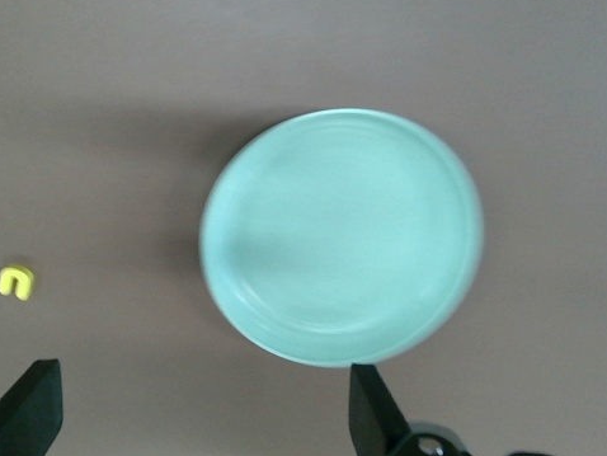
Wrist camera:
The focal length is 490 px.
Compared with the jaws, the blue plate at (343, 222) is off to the right.
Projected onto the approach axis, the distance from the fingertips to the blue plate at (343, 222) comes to 21.0 cm.
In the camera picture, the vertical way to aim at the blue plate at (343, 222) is up.
